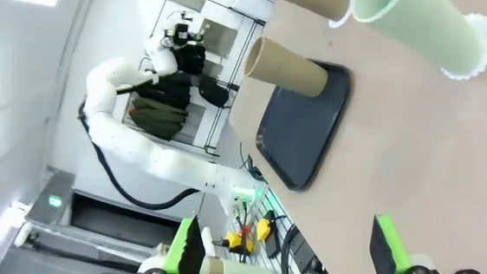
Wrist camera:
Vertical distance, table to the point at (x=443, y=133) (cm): 0.0
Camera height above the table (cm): 32.0
